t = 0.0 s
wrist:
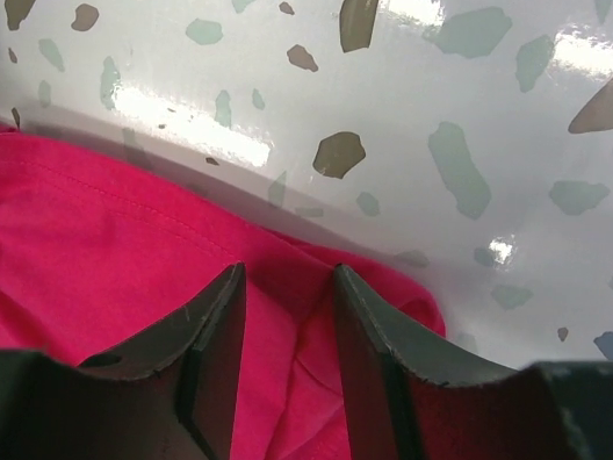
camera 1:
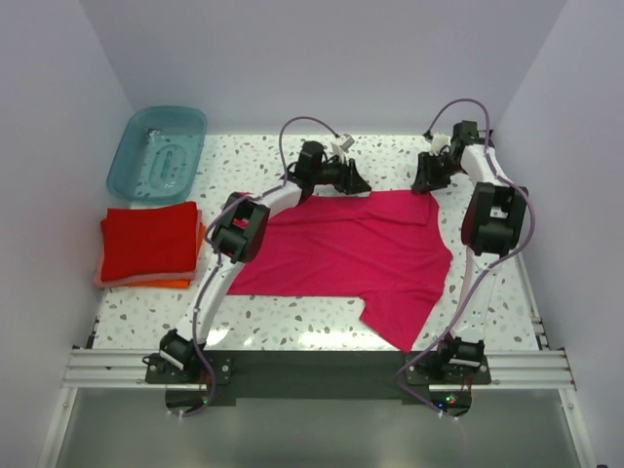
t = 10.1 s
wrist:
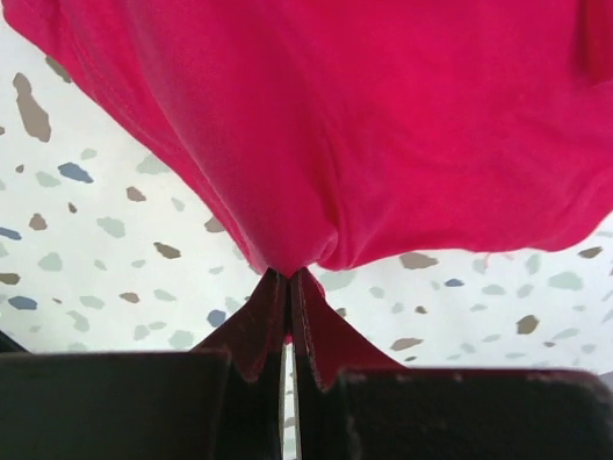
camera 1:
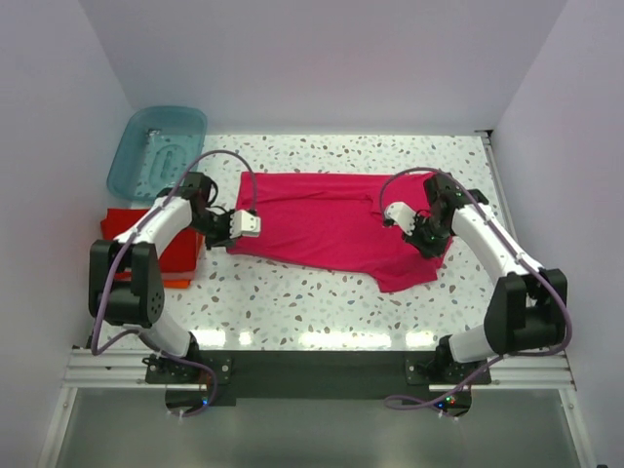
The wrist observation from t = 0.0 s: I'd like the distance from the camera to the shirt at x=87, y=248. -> That's 18.9 centimeters.
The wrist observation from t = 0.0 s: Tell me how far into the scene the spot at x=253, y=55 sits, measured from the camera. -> About 15.0 centimeters.
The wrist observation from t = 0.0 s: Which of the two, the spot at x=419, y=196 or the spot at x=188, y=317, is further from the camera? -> The spot at x=419, y=196 is farther.
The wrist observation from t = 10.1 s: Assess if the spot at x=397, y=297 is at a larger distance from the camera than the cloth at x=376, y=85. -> yes
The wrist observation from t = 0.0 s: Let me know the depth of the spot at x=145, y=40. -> Roughly 16.1 centimeters.
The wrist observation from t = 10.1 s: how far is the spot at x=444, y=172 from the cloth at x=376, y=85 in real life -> ~5.6 centimeters
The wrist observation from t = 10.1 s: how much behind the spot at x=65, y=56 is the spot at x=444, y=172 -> Just about 4.8 centimeters.
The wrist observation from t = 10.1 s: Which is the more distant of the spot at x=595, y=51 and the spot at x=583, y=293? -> The spot at x=583, y=293 sits farther back.
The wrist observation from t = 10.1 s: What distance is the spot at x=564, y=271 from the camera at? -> Around 27.7 centimeters.
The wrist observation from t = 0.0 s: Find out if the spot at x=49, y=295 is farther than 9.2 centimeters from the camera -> yes
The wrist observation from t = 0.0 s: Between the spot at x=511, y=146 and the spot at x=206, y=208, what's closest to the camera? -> The nearer one is the spot at x=511, y=146.
